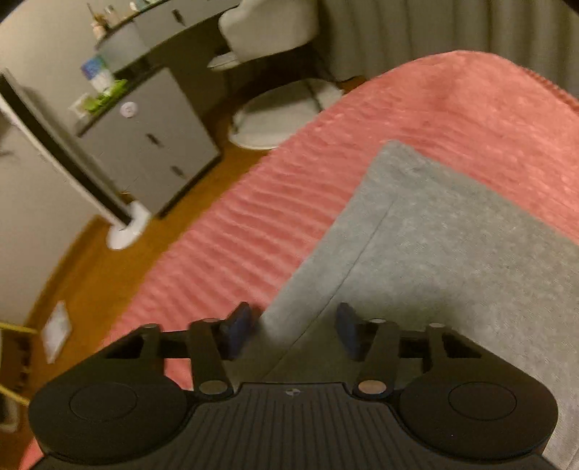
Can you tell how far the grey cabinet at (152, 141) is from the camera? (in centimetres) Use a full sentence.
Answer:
From where the picture was taken, the grey cabinet at (152, 141) is about 84.4 centimeters away.
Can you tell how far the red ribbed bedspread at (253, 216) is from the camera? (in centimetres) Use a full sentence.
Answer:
From where the picture was taken, the red ribbed bedspread at (253, 216) is about 19.8 centimeters away.
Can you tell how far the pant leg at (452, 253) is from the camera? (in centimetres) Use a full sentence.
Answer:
From where the picture was taken, the pant leg at (452, 253) is about 14.3 centimeters away.
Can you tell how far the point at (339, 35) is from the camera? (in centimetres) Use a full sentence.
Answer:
From where the picture was taken, the point at (339, 35) is about 93.8 centimeters away.
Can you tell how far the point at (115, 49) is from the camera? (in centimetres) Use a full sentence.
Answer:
From where the picture was taken, the point at (115, 49) is about 61.3 centimeters away.
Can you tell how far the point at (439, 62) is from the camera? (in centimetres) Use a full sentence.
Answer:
From where the picture was taken, the point at (439, 62) is about 25.3 centimeters away.
